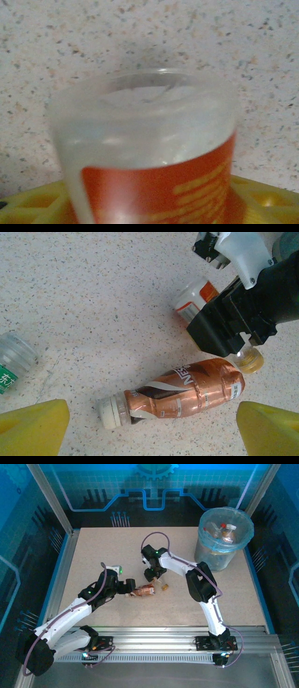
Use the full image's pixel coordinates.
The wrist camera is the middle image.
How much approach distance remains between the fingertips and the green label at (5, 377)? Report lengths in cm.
around 5.9 cm
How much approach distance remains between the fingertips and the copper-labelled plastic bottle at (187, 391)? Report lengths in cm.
around 8.4 cm
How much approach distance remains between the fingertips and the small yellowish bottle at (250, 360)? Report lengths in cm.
around 15.9 cm
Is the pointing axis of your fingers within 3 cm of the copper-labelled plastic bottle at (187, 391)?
no
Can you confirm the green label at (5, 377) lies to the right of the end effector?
no
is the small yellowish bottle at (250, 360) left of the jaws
no
